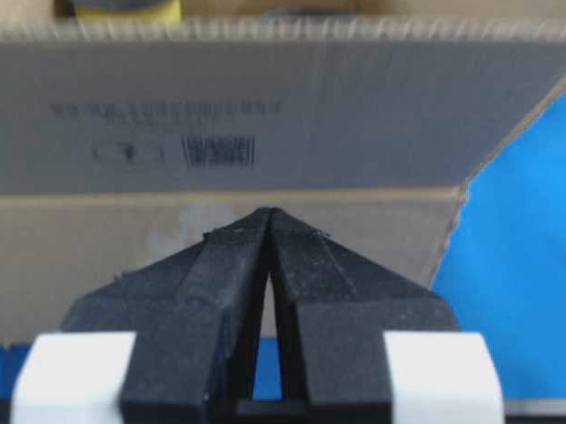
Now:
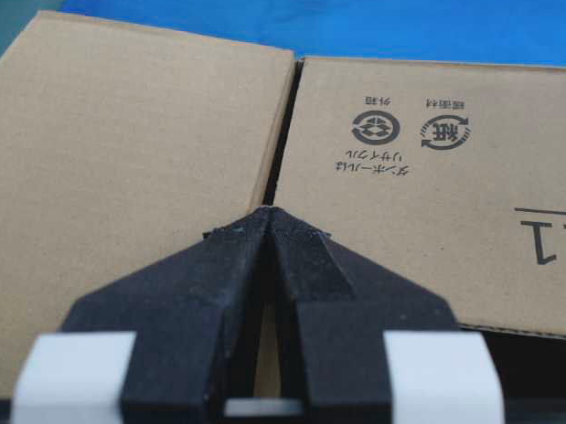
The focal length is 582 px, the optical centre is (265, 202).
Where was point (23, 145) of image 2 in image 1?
out of view
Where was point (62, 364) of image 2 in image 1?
moved
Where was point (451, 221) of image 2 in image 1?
out of view
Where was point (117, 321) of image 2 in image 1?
on the gripper
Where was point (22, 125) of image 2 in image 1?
out of view
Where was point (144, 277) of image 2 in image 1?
on the gripper
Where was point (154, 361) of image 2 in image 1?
on the gripper
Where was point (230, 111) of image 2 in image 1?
out of view
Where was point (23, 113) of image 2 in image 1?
out of view
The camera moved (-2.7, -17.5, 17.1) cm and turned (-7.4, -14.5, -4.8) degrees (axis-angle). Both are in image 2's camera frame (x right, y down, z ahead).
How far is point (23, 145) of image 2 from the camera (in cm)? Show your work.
Same point in image 1: out of view, so can't triangulate
Estimated depth ≈ 16.9 cm
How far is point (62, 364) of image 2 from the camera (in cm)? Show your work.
Same point in image 1: it moved, so can't triangulate
Estimated depth ≈ 6.7 cm
